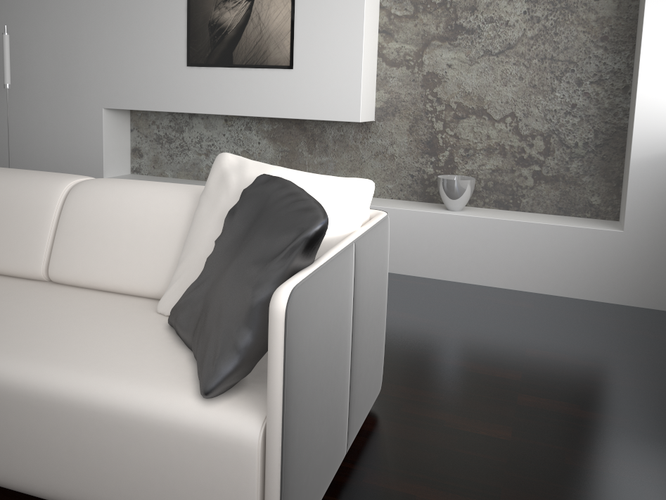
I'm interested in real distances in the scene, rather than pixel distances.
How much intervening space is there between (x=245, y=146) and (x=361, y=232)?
260cm

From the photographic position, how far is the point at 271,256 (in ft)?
4.62

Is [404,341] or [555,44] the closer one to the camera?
[404,341]

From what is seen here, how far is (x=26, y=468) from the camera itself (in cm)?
154

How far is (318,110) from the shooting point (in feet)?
11.9

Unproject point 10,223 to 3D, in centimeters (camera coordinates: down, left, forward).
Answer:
(-9, 113, 218)

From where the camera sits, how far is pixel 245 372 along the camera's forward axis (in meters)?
1.40

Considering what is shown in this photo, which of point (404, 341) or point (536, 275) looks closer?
point (404, 341)

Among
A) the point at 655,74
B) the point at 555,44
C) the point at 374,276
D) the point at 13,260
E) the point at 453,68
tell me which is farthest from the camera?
the point at 453,68

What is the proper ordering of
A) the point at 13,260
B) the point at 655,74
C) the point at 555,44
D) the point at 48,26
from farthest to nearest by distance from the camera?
the point at 48,26 > the point at 555,44 > the point at 655,74 > the point at 13,260

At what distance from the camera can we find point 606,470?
6.11 ft

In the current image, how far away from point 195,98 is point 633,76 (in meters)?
2.58

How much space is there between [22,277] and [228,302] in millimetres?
1097

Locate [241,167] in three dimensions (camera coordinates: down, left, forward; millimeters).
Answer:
(-252, 282, 1895)

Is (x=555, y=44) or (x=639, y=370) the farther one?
(x=555, y=44)

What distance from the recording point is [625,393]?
232 cm

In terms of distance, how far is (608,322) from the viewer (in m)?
3.01

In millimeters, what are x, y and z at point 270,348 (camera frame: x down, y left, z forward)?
(192, 124, 1265)

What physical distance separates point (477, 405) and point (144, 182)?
4.56ft

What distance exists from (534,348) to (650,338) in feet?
1.94

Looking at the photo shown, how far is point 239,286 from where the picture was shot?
4.78 ft

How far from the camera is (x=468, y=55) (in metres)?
3.50

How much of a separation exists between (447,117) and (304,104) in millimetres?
859
